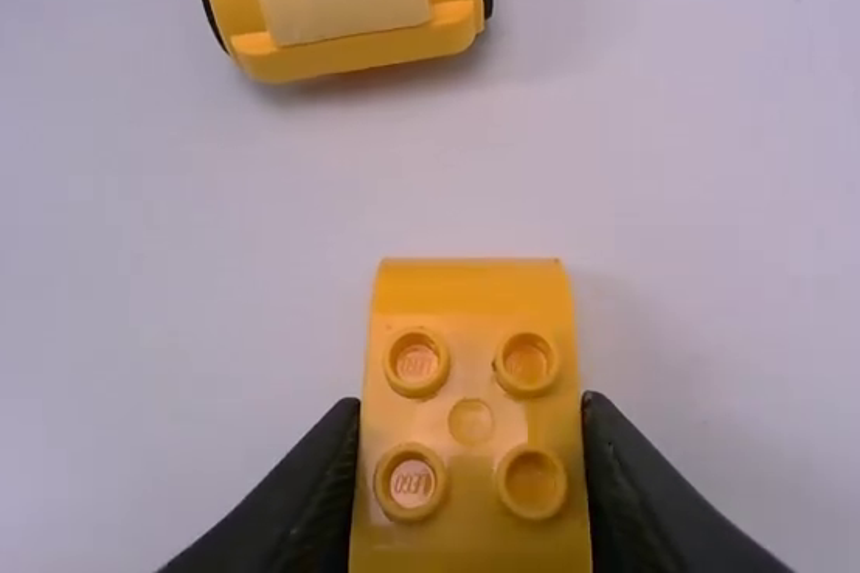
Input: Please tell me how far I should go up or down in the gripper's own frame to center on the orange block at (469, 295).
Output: Up by 0.8 in.
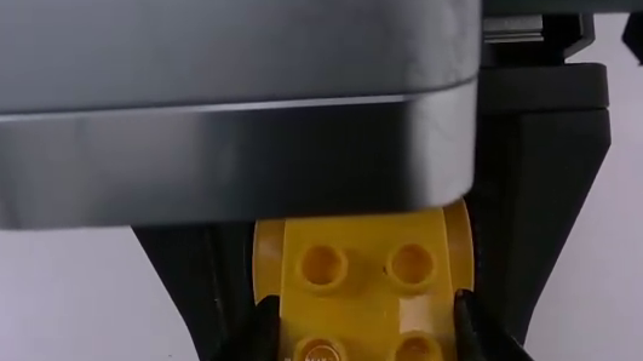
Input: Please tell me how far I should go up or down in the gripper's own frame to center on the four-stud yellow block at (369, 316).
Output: Up by 0.3 in.
